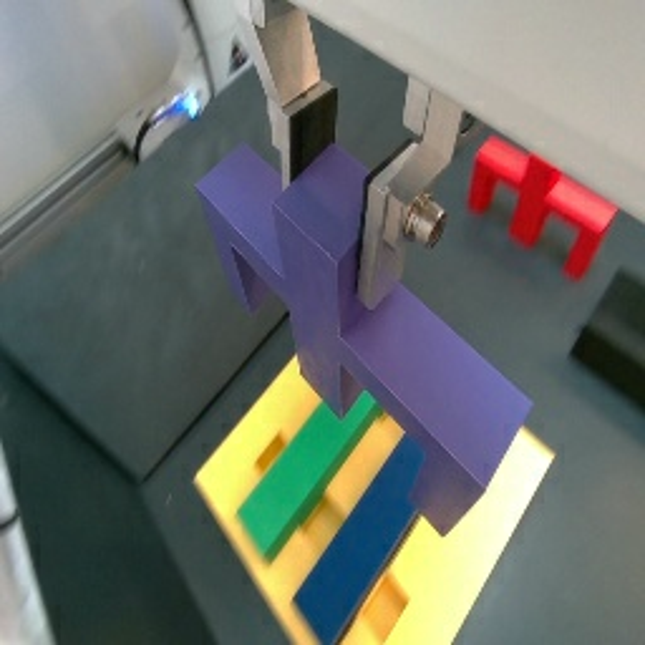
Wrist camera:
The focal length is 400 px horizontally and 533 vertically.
Compute the depth of the spot at pixel (296, 187) in camera coordinates. A rough figure will do. About 14 centimetres
Which is closer: the spot at pixel (238, 243), the spot at pixel (427, 563)? The spot at pixel (238, 243)
What's the straight distance from the spot at pixel (427, 563) over to the spot at pixel (429, 416)? A rough figure will do. About 22 centimetres
